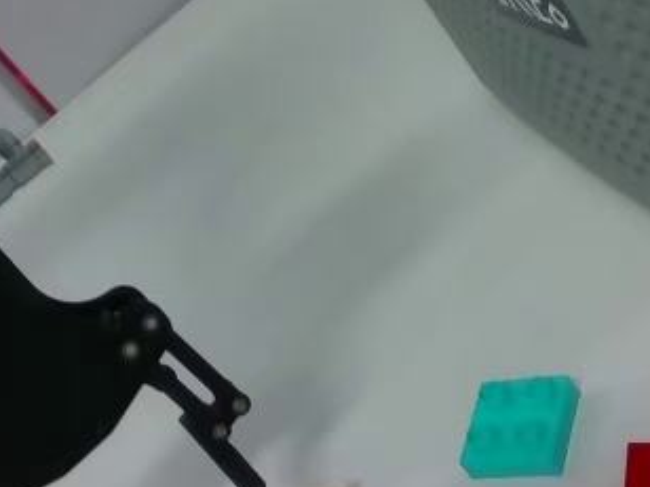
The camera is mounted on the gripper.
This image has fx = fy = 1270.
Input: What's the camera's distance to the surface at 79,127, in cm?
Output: Depth: 76.8 cm.
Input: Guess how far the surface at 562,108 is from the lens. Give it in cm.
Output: 41.9 cm from the camera.
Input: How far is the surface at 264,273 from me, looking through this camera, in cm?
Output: It's 54.7 cm away.
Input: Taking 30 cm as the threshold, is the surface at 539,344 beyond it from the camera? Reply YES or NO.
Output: YES
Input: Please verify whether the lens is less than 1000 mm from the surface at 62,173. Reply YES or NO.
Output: YES
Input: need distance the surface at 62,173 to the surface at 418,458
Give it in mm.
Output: About 380 mm, straight-line.
